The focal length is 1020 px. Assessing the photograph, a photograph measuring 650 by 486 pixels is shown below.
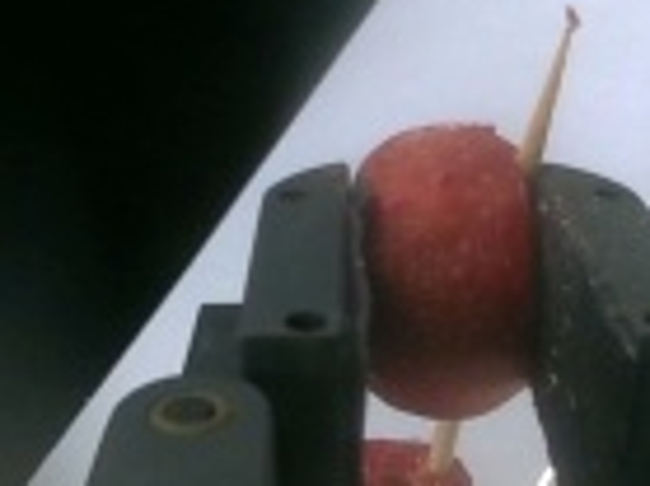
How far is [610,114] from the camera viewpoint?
0.33m

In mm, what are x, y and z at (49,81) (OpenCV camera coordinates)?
(-281, -166, 1038)

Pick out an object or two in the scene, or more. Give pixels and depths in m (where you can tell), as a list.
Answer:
- top hawthorn [441, 264]: 0.099 m
- skewer [549, 95]

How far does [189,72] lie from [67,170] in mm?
162

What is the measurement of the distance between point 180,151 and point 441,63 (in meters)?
0.66

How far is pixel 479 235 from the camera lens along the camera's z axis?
0.10m

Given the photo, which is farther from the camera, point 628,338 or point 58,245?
point 58,245

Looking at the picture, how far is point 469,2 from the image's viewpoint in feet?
1.54

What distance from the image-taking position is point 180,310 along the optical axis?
497 mm

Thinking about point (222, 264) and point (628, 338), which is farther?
point (222, 264)

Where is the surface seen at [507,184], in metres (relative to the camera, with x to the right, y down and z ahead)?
(0.020, -0.006, 0.108)

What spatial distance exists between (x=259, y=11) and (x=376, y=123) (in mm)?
654

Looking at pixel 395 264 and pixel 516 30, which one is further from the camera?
pixel 516 30

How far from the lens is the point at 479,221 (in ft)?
0.33

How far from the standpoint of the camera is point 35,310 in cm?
104.7

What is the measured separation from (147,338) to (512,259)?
1.375ft

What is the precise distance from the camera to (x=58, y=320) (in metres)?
1.06

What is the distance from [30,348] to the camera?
105.1 centimetres
